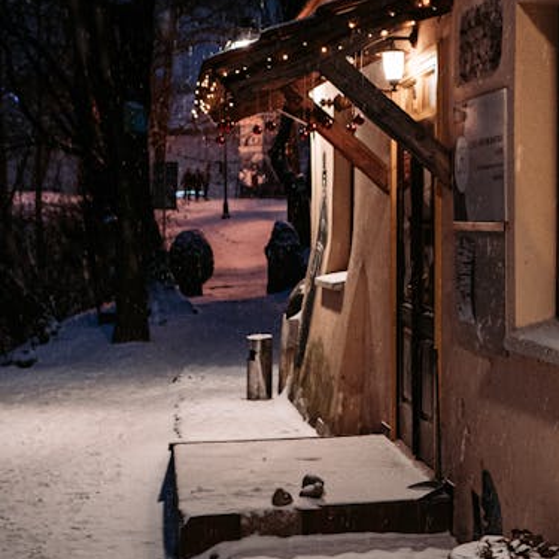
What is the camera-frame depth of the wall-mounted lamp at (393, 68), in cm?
895.3
